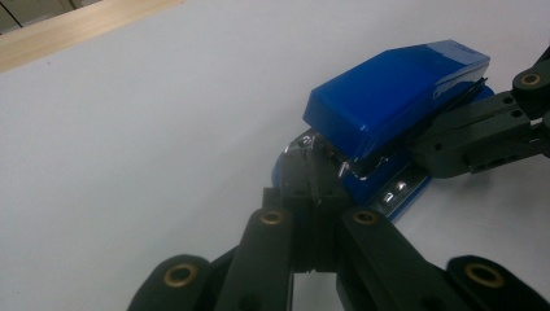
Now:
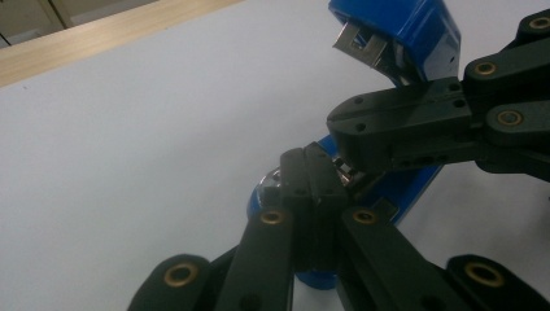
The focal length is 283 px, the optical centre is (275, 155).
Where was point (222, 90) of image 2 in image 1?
[242, 62]
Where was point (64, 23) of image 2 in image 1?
[74, 5]
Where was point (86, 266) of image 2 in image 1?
[120, 231]
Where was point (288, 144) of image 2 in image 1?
hidden
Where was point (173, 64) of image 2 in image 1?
[191, 37]
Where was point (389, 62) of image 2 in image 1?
moved
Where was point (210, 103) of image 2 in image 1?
[231, 75]
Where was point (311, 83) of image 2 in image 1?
[333, 54]
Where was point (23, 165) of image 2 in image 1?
[54, 137]
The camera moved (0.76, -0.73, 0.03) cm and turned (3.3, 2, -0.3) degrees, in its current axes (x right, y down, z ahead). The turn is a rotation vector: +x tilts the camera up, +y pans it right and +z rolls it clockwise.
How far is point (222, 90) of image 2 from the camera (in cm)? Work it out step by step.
In image 1: (242, 62)
Lens distortion: small
Without the rotation = (242, 62) rotated by (-3.3, -2, 0.3) degrees = (233, 79)
Parallax in x = 233 − 222 = 11 px
Pixels from centre = 233 − 275 = -42 px
Depth = (focal length × move right − pixels from centre × move ahead) ÷ parallax = (283 × 0.76 − (-42) × 0.03) ÷ 11 = (215.08 − (-1.26)) ÷ 11 = 216.34 ÷ 11 = 19.7 cm
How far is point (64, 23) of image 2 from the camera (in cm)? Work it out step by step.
In image 1: (74, 5)
Lens distortion: small
Without the rotation = (74, 5) rotated by (-3.3, -2, 0.3) degrees = (66, 21)
Parallax in x = 66 − 64 = 2 px, too small to triangulate
Depth by eye ≈ 108.9 cm
